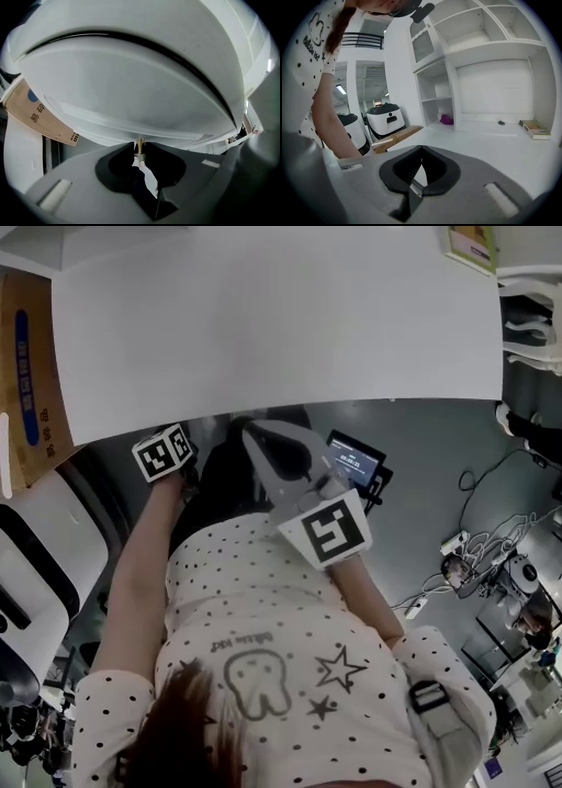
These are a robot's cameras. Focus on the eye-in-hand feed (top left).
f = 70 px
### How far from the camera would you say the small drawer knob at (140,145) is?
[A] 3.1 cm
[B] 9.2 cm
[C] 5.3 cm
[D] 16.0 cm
B

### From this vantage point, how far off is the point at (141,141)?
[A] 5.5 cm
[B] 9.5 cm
B

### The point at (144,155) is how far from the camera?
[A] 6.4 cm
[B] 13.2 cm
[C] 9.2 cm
C

